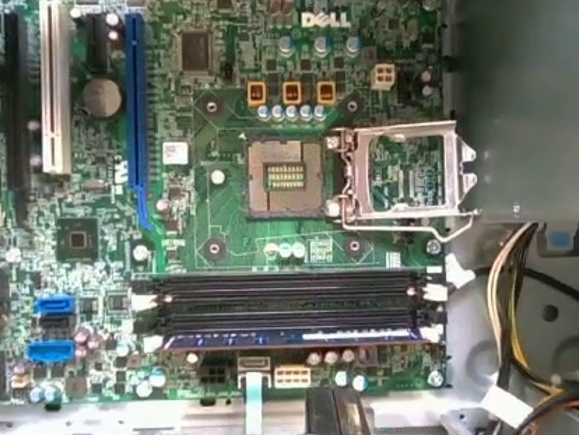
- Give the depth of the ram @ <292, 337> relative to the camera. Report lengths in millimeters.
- 277 mm
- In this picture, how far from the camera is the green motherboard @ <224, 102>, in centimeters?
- 29.5 cm
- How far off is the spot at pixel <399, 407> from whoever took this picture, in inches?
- 12.0 in
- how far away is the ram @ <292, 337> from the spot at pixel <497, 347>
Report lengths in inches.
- 4.8 in
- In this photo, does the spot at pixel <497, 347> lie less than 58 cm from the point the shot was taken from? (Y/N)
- Y
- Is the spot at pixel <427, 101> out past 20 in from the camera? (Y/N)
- N
